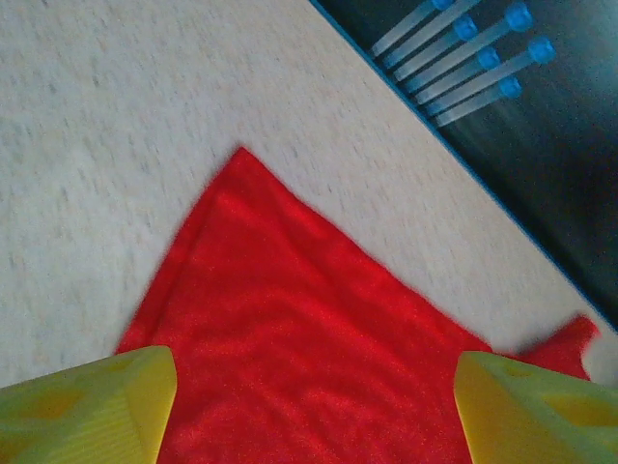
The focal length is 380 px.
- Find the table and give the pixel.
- x=116, y=126
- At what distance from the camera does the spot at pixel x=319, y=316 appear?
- Around 31.7 cm.
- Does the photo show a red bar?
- No.
